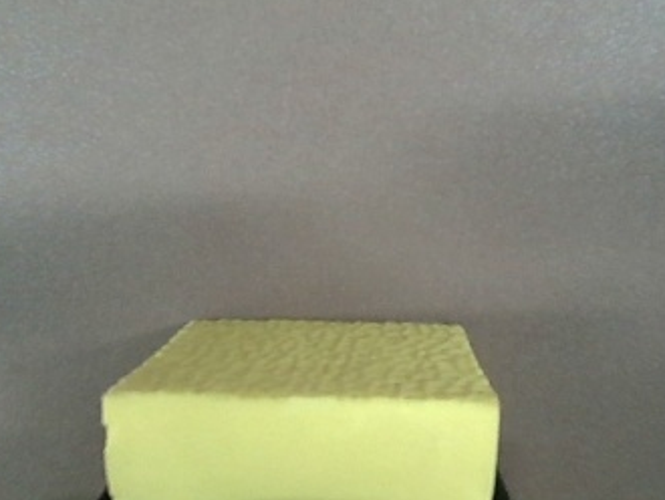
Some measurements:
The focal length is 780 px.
The estimated distance from the pale yellow block at (301, 454) to point (210, 107) is 0.08 m.
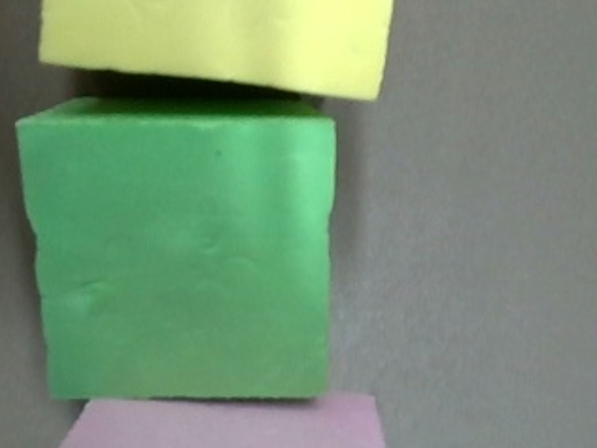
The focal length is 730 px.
The estimated distance from point (514, 361) to point (136, 222) is 0.14 m.
